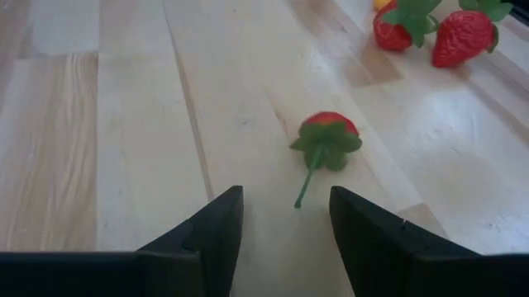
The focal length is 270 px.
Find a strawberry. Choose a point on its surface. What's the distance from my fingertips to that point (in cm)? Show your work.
Where the fingertips would meet: pixel (291, 197), depth ≈ 11.0 cm
Strawberry: pixel (467, 33), depth ≈ 15.9 cm
Ahead = object depth − fingertip depth = 15.9 − 11.0 = 4.9 cm
Right of the fingertips ≈ 11.1 cm
Down from the fingertips ≈ -9.0 cm
Distance = √(ahead² + right² + down²) = √(4.9² + 11.1² + (-9.0)²) = 15.1 cm
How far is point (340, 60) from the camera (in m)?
0.172
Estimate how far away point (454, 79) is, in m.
0.168
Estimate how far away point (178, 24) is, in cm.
18.4
